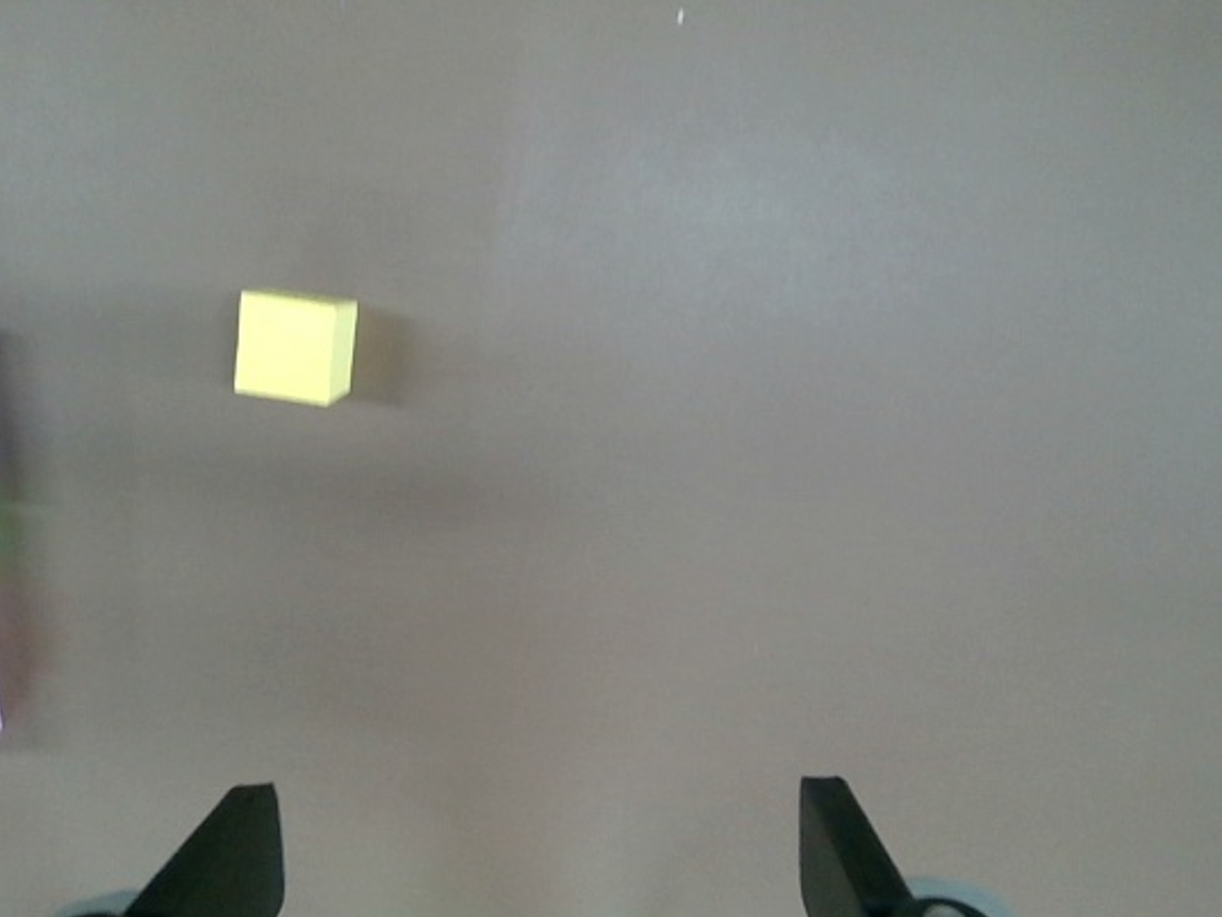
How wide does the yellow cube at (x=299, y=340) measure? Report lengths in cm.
roughly 6.9 cm
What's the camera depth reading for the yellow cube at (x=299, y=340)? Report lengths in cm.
roughly 55.7 cm
